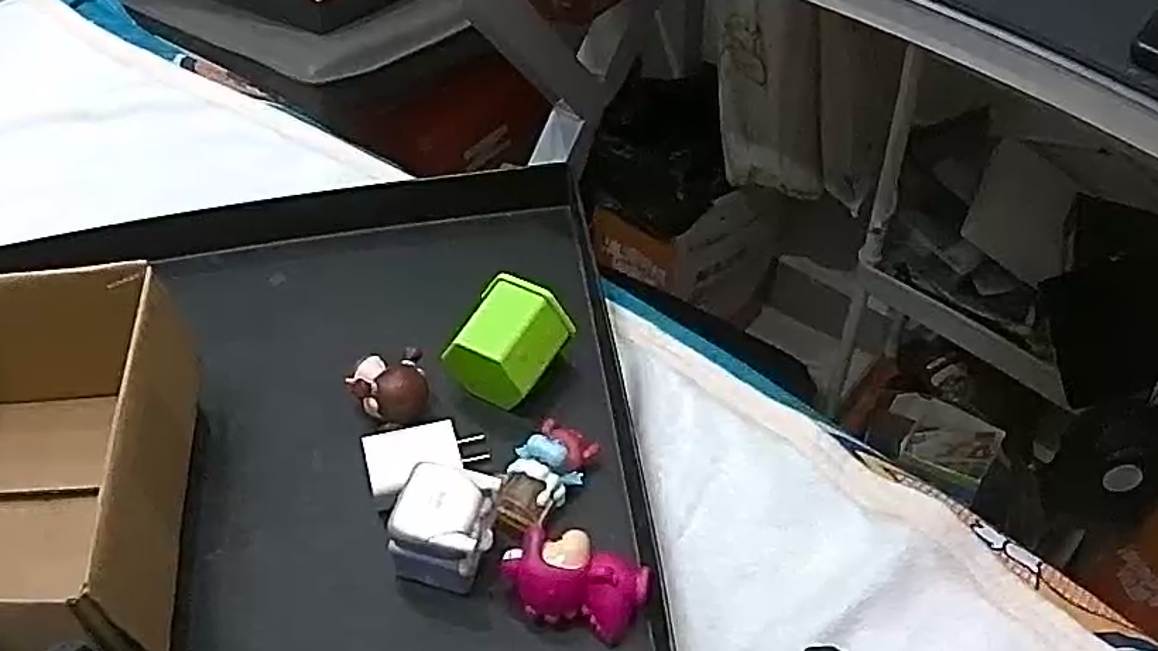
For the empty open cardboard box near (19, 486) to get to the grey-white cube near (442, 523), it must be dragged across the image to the right.
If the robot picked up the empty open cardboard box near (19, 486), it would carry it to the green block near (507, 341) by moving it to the right in the frame.
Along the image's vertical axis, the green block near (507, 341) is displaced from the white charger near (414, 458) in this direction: up.
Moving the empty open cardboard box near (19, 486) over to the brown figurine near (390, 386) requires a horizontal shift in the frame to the right.
